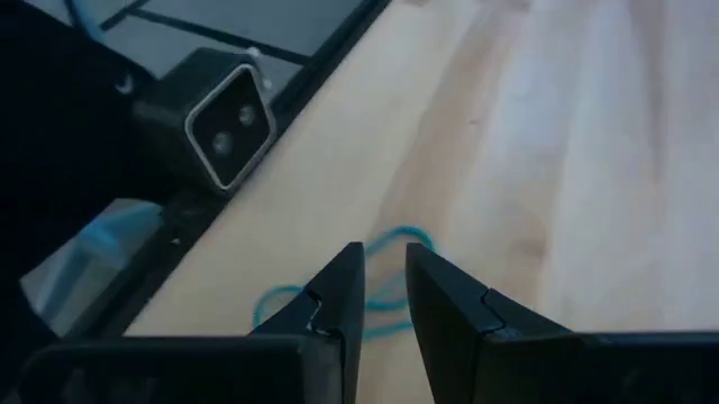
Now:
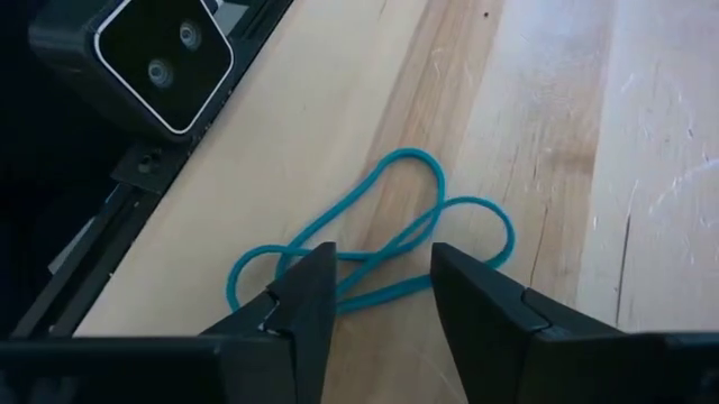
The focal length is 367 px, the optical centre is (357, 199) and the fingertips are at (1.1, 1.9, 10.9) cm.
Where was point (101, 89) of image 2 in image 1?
[177, 151]
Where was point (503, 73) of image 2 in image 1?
[485, 171]
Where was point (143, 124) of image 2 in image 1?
[200, 179]
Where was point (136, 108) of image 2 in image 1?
[199, 167]
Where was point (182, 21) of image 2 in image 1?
[243, 105]
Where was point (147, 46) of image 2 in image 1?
[217, 123]
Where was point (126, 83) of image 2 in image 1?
[199, 150]
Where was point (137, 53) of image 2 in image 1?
[209, 127]
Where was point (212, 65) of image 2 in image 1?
[256, 137]
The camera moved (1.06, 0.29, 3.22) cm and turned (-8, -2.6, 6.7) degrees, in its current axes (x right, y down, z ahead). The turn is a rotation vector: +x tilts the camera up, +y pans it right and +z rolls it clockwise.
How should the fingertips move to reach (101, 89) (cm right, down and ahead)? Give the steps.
Same point in image 1: (177, 151)
Lens distortion: small
Without the rotation = (177, 151) rotated by (8, 2.6, -6.7) degrees = (186, 120)
Disparity in x = 186 − 101 = 85 px
Pixels from centre = 186 − 357 = -171 px
Depth = (focal length × move right − pixels from centre × move ahead) / disparity = (367 × 1.06 − (-171) × 3.22) / 85 = (389.02 − (-550.62)) / 85 = 939.64 / 85 = 11.1 cm
Right of the camera = (x − centre x) × depth / focal length = (101 − 357) × 11.1 / 367 = -7.7 cm
Down from the camera = (y − centre y) × depth / focal length = (89 − 199) × 11.1 / 367 = -3.3 cm
Offset = (right, down, depth) − fingertips = (-7.7, -3.3, 11.1) − (1.1, 1.9, 10.9) = (-8.8, -5.2, 0.2) cm
Between the fingers? no
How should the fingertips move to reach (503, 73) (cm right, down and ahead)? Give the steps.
Same point in image 1: (485, 171)
Lens distortion: small
Without the rotation = (485, 171) rotated by (8, 2.6, -6.7) degrees = (500, 101)
Disparity in y = 101 − 73 = 28 px
Pixels from centre = 101 − 199 = -98 px
Depth = (focal length × move down − pixels from centre × move ahead) / disparity = (367 × 0.29 − (-98) × 3.22) / 28 = (106.43 − (-315.56)) / 28 = 421.99 / 28 = 15.1 cm
Right of the camera = (x − centre x) × depth / focal length = (503 − 357) × 15.1 / 367 = 6.0 cm
Down from the camera = (y − centre y) × depth / focal length = (73 − 199) × 15.1 / 367 = -5.2 cm
Offset = (right, down, depth) − fingertips = (6.0, -5.2, 15.1) − (1.1, 1.9, 10.9) = (4.9, -7.1, 4.2) cm
Between the fingers? no
